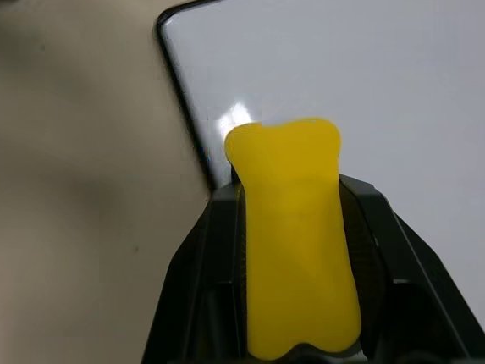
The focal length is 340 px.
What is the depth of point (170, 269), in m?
0.07
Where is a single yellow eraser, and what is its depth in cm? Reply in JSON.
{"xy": [293, 237], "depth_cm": 8.4}
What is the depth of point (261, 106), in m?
0.12
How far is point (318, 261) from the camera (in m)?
0.08
